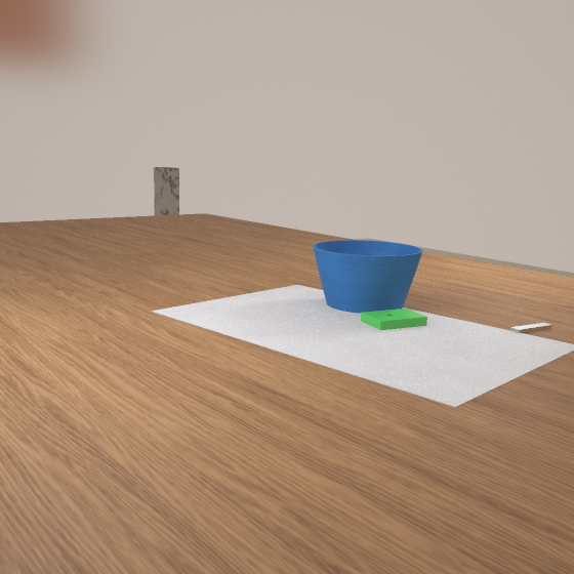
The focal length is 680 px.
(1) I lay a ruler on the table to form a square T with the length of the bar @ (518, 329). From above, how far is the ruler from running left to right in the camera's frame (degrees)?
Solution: 60 deg
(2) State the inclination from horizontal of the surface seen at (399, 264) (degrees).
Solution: 76 deg
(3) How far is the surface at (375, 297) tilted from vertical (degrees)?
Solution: 16 deg
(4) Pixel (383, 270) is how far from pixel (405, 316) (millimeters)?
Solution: 73 mm
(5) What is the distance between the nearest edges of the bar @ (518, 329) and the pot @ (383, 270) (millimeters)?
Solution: 156 mm
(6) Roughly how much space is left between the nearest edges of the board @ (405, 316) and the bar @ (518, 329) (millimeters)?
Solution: 109 mm
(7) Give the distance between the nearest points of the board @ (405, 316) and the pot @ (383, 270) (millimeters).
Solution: 23 mm
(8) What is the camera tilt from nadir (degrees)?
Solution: 78 deg
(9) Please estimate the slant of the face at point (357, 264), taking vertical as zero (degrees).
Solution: 14 deg
